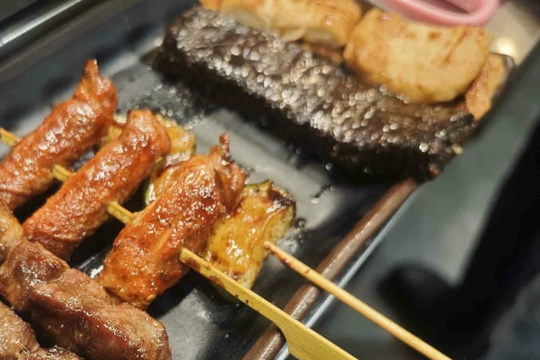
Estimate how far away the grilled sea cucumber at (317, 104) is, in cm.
25.0
